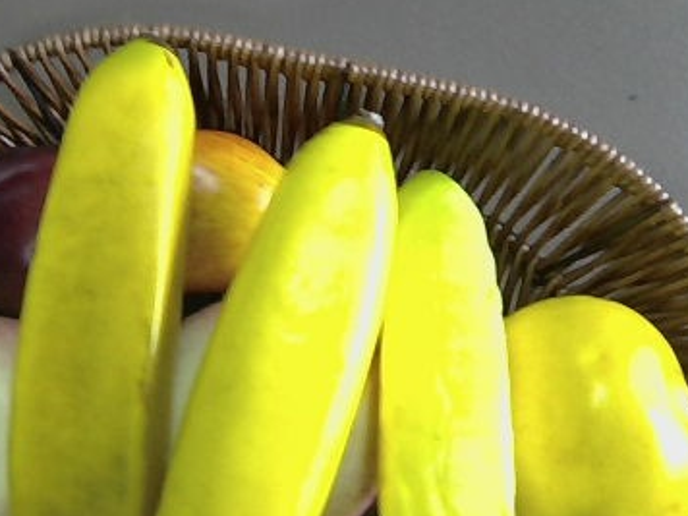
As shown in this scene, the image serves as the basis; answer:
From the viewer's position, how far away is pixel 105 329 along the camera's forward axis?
17.9 cm

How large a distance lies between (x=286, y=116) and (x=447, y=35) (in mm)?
68

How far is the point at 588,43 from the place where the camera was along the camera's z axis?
310mm

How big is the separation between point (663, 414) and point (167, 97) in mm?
151

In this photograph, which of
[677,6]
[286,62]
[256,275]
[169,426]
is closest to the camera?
[256,275]

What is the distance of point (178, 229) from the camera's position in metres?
0.19

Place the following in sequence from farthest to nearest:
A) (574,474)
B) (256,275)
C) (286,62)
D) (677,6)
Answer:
(677,6) → (286,62) → (574,474) → (256,275)

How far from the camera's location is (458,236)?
189mm

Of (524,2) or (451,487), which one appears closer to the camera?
(451,487)

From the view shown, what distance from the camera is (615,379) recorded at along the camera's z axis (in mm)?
239

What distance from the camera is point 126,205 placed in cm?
18.2

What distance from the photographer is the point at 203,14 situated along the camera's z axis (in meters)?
0.31

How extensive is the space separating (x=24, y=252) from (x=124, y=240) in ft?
0.27

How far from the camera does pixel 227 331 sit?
0.539 feet

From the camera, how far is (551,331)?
245 millimetres

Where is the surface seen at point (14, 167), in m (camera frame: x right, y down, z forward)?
(-0.095, -0.026, 0.251)

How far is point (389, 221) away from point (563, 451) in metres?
0.10

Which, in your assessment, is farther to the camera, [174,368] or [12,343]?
[12,343]

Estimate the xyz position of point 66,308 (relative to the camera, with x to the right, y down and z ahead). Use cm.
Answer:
(-5.6, 1.0, 17.9)

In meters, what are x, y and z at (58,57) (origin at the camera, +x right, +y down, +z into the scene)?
(-0.090, -0.064, 0.276)

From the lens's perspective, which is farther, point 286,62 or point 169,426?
point 286,62

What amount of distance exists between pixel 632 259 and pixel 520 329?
5.4cm
